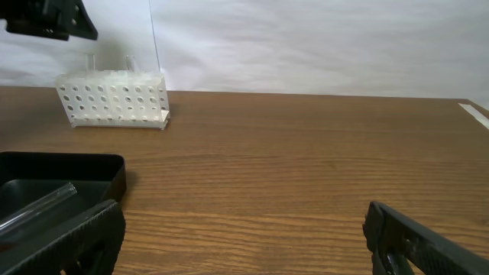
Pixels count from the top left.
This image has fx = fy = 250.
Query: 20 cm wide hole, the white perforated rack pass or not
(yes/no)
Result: Yes
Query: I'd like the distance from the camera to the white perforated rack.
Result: Approx. 43.6 cm
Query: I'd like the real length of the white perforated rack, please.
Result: Approx. 18.7 cm
